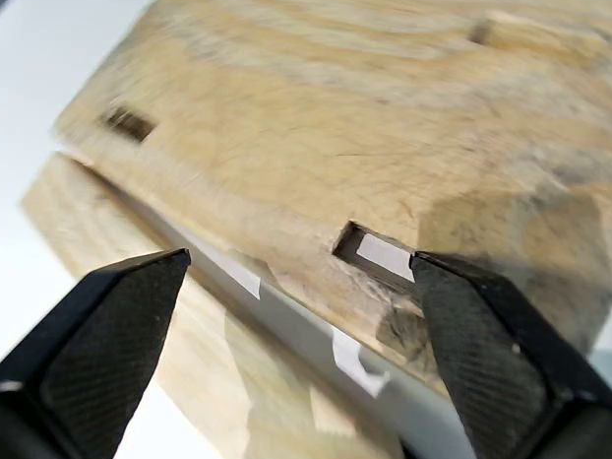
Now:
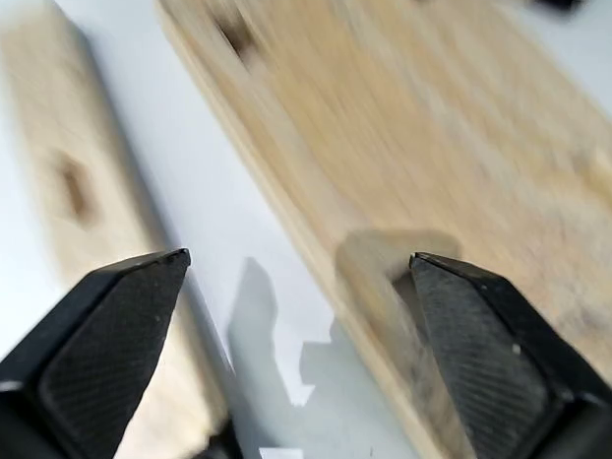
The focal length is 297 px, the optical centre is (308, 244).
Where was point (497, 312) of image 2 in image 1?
on the gripper
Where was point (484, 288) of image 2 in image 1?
on the gripper
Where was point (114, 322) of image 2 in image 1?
on the gripper
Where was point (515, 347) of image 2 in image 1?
on the gripper
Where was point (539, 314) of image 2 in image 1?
on the gripper
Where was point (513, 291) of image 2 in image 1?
on the gripper
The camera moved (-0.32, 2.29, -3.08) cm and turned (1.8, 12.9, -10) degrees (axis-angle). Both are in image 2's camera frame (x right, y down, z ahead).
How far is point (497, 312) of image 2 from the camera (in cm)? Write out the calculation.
Same point in image 1: it moves with the camera, so can't triangulate
Depth ≈ 6.1 cm
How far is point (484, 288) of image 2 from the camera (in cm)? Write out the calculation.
Same point in image 1: it moves with the camera, so can't triangulate
Depth ≈ 6.7 cm
